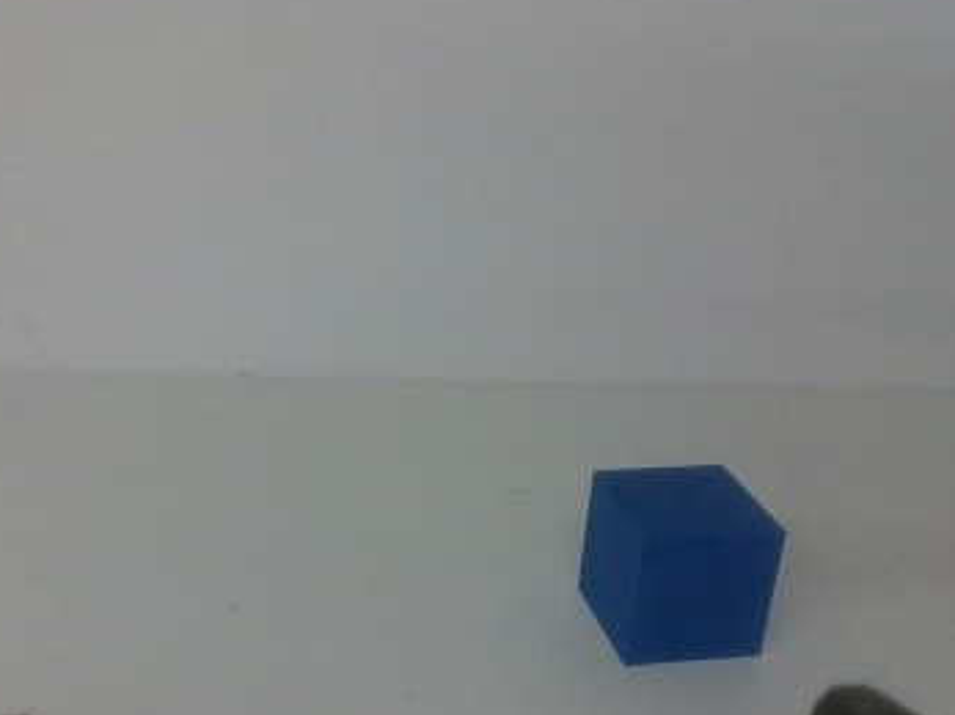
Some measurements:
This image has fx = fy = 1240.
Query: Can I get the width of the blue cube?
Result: 7.5 centimetres
